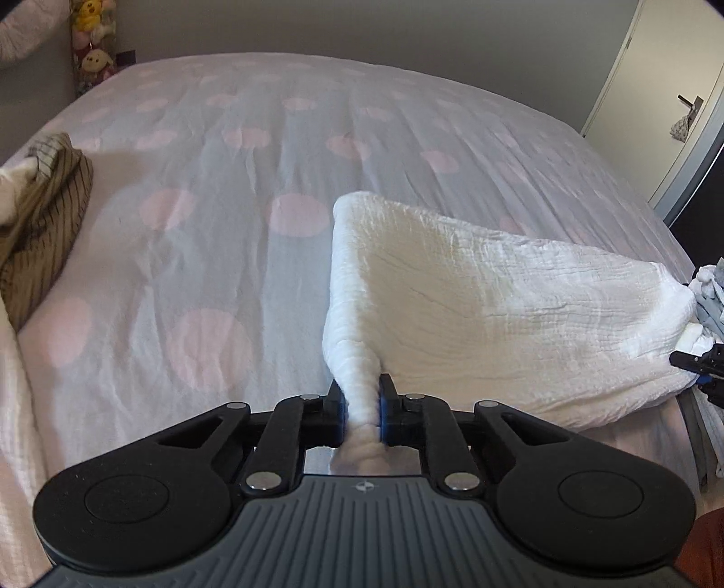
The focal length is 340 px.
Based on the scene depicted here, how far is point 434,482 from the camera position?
6.1cm

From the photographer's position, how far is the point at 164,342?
0.236 metres

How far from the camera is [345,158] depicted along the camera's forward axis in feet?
1.463

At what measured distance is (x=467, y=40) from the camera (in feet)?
4.626

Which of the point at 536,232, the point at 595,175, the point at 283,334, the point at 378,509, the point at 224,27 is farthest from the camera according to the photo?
the point at 224,27

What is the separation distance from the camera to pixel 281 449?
0.239 ft

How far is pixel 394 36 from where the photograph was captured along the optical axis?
1388 millimetres

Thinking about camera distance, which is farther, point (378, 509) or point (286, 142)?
point (286, 142)

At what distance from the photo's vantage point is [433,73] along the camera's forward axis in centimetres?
157.6

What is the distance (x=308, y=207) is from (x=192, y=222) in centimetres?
13.1

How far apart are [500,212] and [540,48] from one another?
192.2 centimetres

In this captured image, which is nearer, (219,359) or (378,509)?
(378,509)

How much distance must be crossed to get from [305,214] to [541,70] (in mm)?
2149

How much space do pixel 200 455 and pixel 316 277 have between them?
0.248 metres

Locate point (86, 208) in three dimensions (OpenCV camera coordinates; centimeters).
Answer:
(-34.0, -11.5, 29.8)

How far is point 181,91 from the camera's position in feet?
1.774

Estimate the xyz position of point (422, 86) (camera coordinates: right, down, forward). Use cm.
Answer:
(16.8, -62.0, 81.5)

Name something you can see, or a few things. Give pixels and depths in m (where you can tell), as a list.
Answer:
- bed [203, 180]: 0.360 m
- door [669, 99]
- brown striped garment [45, 225]
- white crinkled muslin cloth [497, 289]
